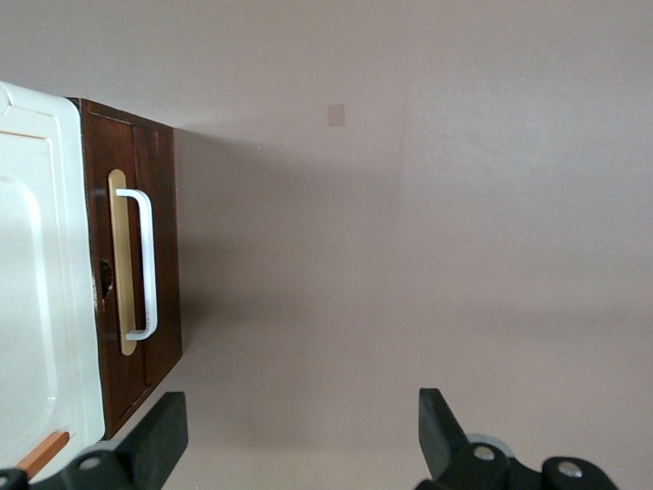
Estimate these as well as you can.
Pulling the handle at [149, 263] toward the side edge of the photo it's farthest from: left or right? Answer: right
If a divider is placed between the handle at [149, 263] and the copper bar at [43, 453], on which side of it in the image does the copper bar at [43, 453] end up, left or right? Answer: left
